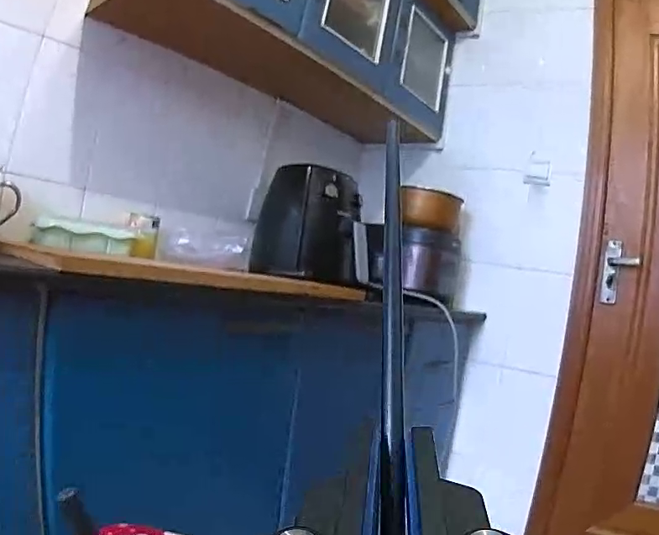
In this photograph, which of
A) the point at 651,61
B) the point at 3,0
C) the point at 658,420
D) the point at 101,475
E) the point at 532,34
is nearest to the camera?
the point at 101,475

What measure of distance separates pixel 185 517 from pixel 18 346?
378 mm

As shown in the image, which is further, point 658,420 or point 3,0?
point 658,420

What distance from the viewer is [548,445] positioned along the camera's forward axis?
1.324 meters

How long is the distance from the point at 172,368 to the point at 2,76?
2.348ft

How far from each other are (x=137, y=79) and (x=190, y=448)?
845 millimetres

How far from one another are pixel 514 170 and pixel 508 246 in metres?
0.240

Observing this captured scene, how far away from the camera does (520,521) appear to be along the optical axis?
4.401ft

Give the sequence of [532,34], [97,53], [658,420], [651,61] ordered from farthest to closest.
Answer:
1. [532,34]
2. [651,61]
3. [658,420]
4. [97,53]

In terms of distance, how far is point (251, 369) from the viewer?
0.805 meters

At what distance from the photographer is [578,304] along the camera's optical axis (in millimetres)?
1328

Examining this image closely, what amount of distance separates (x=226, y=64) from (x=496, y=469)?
1367 mm

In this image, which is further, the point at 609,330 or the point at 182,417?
the point at 609,330

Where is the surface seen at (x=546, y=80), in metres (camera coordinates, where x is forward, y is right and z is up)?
(1.458, 0.664, 0.604)

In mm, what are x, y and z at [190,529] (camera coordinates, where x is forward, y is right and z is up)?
(718, -228, -401)

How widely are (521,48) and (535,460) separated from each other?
130.7cm

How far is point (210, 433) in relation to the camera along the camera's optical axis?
0.743 metres

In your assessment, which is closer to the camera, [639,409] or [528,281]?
[639,409]

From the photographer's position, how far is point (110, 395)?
0.605 meters

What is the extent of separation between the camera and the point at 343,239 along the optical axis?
3.990 ft

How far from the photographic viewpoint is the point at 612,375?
1.248 meters

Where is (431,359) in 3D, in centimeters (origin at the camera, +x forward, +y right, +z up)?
(129.6, 25.8, -23.6)

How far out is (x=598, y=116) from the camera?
4.420ft
